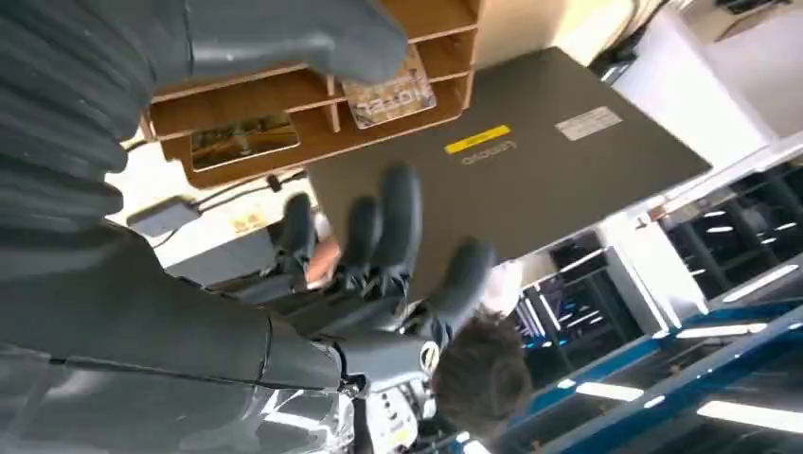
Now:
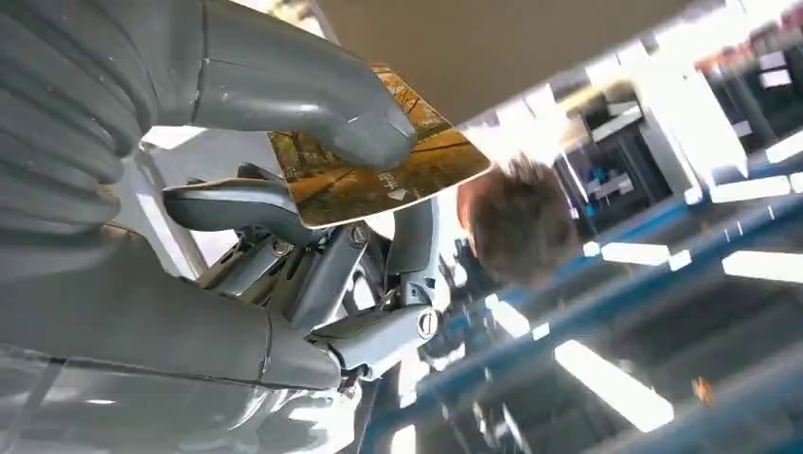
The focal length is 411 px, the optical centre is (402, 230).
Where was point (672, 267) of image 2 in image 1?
[646, 404]
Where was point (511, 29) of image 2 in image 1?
[468, 212]
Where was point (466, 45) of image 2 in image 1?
[430, 222]
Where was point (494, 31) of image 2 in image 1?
[454, 213]
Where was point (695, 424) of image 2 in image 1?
out of view
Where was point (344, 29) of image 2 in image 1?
[330, 198]
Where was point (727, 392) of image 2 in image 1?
out of view
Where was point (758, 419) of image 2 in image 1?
out of view
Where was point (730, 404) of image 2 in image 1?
out of view
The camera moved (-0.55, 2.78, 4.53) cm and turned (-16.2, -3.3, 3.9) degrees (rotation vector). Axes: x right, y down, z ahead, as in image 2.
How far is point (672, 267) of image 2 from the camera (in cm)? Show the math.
Same point in image 1: (646, 404)
Lens distortion: small
With the camera's turn undone = (646, 404) rotated by (16.2, 3.3, -3.9) degrees = (668, 266)
Shift in x = 668 - 672 = -4 px, too small to triangulate
Depth ≈ 398.8 cm
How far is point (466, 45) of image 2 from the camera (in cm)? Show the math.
Same point in image 1: (430, 222)
Lens distortion: small
With the camera's turn undone = (430, 222) rotated by (16.2, 3.3, -3.9) degrees = (451, 99)
Shift in y = 99 - 45 = 54 px
Pixels from centre = 99 - 230 = -131 px
Depth = (focal length * move down - pixels from centre * move ahead) / shift = (411 * 2.78 - (-131) * 4.53) / 54 = (1142.58 - (-593.43)) / 54 = 1736.01 / 54 = 32.1 cm
